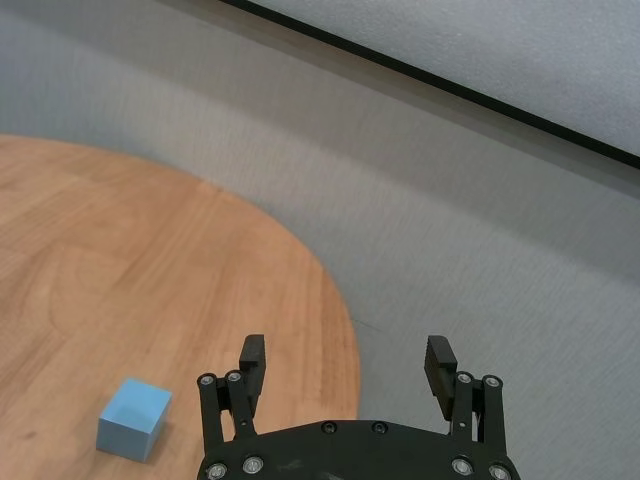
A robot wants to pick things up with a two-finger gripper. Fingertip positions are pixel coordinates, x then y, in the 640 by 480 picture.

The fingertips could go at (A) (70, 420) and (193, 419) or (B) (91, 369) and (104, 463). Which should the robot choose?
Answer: A

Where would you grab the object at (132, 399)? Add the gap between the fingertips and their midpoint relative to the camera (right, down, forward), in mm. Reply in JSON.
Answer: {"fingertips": [[92, 415], [176, 440]], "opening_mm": 54, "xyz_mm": [-115, 116, 243]}

